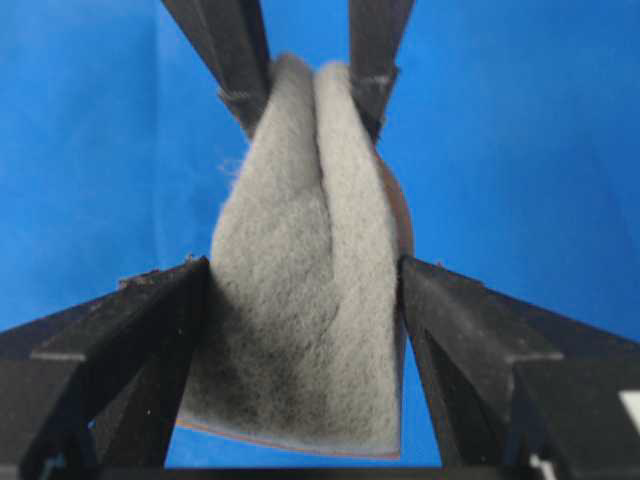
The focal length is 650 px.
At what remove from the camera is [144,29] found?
0.409 m

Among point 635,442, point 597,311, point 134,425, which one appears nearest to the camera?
point 635,442

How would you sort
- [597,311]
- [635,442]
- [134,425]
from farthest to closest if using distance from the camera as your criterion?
1. [597,311]
2. [134,425]
3. [635,442]

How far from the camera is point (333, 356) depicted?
142 mm

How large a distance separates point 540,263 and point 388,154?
3.83 inches

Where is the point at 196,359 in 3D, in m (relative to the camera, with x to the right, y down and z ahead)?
(-0.027, 0.025, 0.145)

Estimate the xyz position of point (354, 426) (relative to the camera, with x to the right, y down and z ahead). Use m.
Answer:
(0.008, 0.039, 0.142)

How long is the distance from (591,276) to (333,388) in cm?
20.8

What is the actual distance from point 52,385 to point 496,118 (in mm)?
319

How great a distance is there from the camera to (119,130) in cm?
37.7

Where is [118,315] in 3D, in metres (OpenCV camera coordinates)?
(-0.029, 0.010, 0.095)

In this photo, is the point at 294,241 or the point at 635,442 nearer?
the point at 635,442

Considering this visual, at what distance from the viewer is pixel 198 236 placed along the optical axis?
1.118ft

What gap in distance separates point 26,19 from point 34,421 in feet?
1.407

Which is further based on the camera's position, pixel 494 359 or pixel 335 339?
pixel 335 339

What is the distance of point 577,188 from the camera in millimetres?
328

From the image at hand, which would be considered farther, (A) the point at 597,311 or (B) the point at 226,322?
(A) the point at 597,311

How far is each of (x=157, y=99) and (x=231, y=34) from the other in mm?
274

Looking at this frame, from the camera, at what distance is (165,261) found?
13.25 inches

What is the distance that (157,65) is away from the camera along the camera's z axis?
39.5 centimetres

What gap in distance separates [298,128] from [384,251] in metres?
0.037

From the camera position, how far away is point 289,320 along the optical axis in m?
0.141

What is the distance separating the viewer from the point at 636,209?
12.57 inches
